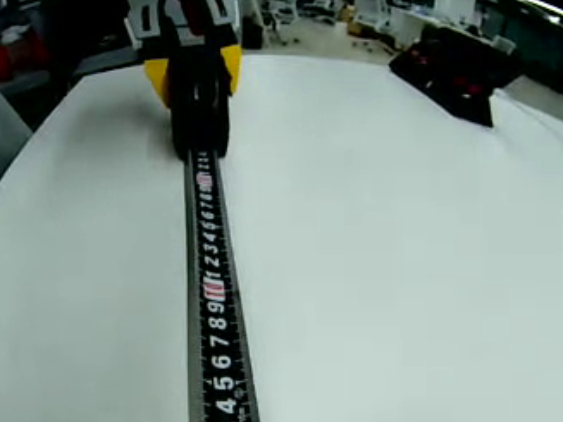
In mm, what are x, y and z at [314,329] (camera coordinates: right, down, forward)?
(16, 56, 168)

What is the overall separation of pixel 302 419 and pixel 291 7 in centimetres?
527.4

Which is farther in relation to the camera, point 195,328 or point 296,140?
point 296,140

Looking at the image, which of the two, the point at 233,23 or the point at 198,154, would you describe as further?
the point at 233,23

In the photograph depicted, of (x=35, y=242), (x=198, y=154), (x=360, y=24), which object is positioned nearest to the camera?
(x=35, y=242)

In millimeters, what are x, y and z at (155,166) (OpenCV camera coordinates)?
(-96, -38, 274)

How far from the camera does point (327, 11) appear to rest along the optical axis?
15.687 feet

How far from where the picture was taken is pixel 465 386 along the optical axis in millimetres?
151

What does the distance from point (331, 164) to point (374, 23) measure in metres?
4.66

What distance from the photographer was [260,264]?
0.650 ft

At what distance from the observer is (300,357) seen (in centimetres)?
15.5

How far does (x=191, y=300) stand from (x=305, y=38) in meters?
4.36

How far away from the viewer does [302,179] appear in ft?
0.89

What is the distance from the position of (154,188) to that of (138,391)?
6.02 inches

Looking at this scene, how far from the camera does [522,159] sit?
40.2 cm

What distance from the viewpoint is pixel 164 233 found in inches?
8.36

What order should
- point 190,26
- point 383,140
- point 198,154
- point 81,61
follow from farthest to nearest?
point 81,61
point 383,140
point 190,26
point 198,154

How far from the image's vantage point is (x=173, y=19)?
29.2 centimetres

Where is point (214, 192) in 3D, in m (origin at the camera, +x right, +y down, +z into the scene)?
(-0.043, -0.013, 0.235)

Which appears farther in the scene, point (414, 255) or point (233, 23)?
point (233, 23)

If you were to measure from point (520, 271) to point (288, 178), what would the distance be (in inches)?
7.34

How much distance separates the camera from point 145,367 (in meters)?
0.14

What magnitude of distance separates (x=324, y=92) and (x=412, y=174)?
19.3 cm
